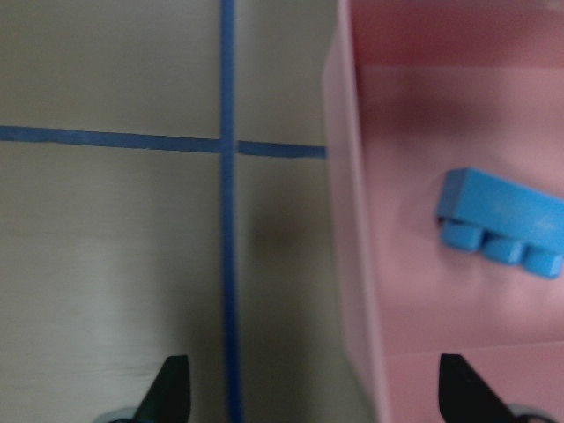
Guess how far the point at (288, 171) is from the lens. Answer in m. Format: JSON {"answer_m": 0.298}
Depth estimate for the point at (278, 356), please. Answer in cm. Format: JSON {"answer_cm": 30.1}
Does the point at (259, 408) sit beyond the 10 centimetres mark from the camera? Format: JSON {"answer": true}
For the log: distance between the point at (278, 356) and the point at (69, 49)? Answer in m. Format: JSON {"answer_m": 0.261}
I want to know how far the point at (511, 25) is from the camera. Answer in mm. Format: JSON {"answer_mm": 250}
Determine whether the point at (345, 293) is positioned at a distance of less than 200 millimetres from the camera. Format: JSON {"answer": false}
